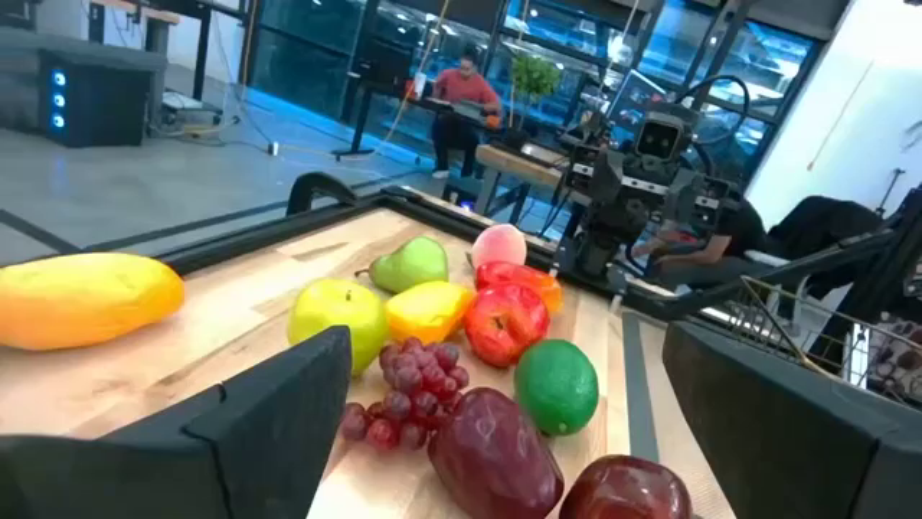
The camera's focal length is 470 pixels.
Q1. To decrease the gap between the red fruit @ (507, 319) and the green apple @ (337, 302) by moving only the red fruit @ (507, 319), do I sweep it left or right in the image?
A1. Left

Q2. From the camera's view, which side of the green apple @ (337, 302) should you push, right or left, to slide it toward the dark maroon apple @ (491, 459)?
A2. Left

Q3. With view-space z negative in front of the camera, would the dark maroon apple @ (491, 459) or the green pear have a z of greater magnitude? Answer the green pear or the dark maroon apple @ (491, 459).
A3. The green pear

Q4. Would a line sliding down from the top of the photo reach the green pear before the dark maroon apple @ (491, 459)?
A4. Yes

Q5. Shifting the gripper to the camera's left: is that moving closer to the green pear?
A5. Yes

